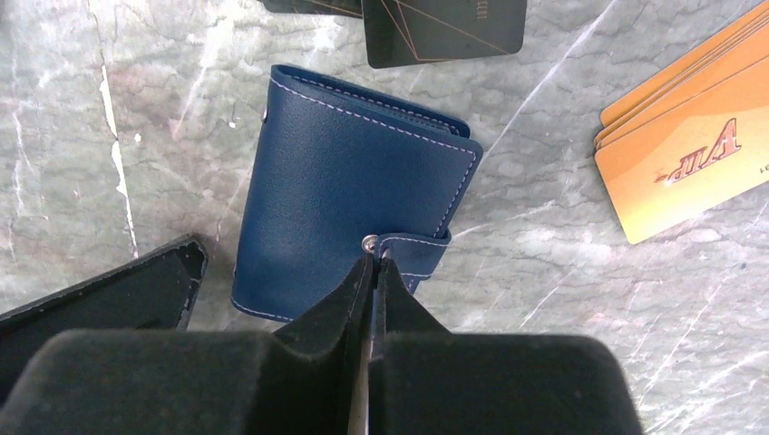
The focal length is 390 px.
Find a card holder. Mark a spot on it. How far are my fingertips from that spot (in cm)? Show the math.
Where the fingertips would meet: at (376, 265), depth ≈ 14.9 cm
Card holder: at (345, 180), depth ≈ 14.8 cm
Forward = object depth - fingertip depth = 14.8 - 14.9 = -0.1 cm
Right of the fingertips ≈ -1.2 cm
Down from the fingertips ≈ -3.2 cm
Distance = sqrt(forward^2 + right^2 + down^2) = sqrt((-0.1)^2 + (-1.2)^2 + (-3.2)^2) = 3.4 cm
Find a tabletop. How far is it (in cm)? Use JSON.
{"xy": [110, 136], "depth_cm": 14.6}
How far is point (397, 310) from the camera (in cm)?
9.0
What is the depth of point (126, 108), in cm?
14.1
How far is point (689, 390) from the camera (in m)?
0.25
